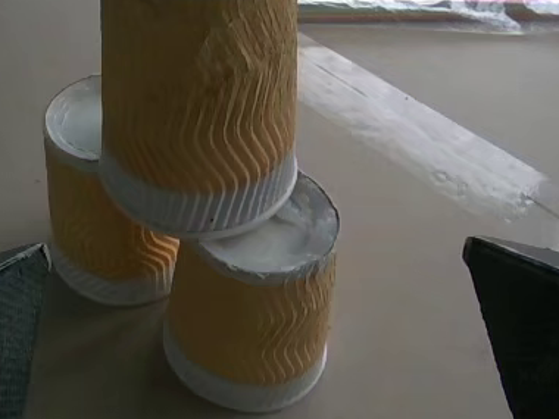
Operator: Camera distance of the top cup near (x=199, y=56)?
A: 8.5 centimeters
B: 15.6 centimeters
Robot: B
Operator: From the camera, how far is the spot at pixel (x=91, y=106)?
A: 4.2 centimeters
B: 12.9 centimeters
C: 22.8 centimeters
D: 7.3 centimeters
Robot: C
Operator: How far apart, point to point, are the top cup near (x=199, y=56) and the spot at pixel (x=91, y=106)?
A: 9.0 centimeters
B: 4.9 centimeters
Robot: A
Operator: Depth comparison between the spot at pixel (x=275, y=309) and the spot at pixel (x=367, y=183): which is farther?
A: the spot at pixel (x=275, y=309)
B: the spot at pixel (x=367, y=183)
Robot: B
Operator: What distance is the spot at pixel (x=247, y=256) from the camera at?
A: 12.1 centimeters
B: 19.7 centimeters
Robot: B
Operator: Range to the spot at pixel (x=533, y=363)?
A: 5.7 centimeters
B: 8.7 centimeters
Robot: B
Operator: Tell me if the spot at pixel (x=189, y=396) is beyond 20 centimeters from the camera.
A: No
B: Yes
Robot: B
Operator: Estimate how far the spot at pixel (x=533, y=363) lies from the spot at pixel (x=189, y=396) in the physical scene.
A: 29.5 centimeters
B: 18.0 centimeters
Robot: B
